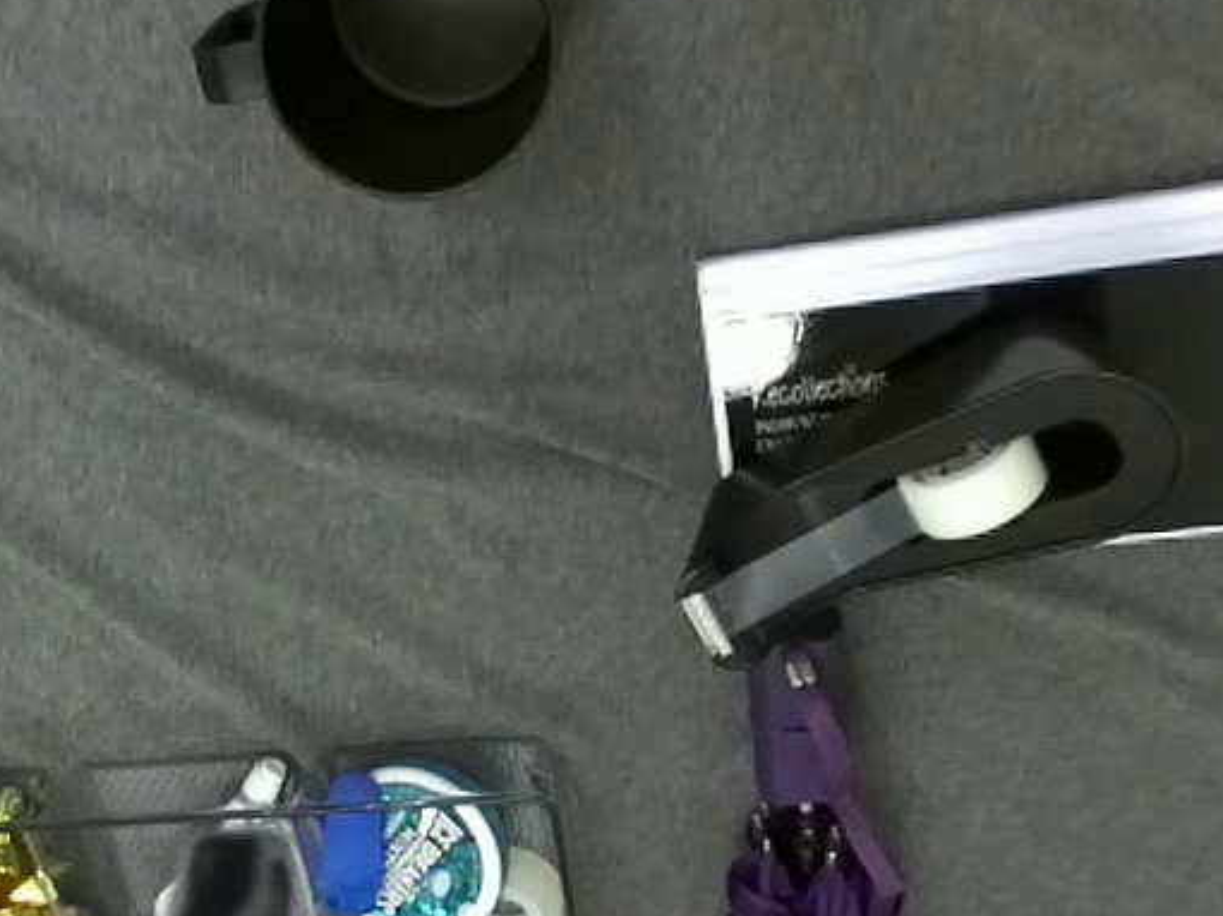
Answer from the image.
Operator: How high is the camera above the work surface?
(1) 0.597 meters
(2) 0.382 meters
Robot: (1)
